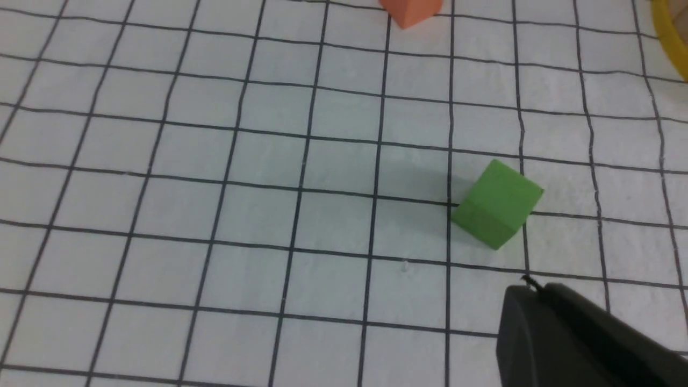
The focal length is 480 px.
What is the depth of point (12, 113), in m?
0.318
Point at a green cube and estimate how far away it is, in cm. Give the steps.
Pixel: (495, 208)
Endpoints: (475, 237), (519, 174)
Span in pixels = √((519 − 475)² + (237 − 174)²) = 77 px
True span ≈ 4.6 cm
Depth = focal length × true span ÷ span in pixels = 480 × 4.6 ÷ 77 = 28.7 cm
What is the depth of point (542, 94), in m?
0.352
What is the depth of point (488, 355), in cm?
27.5
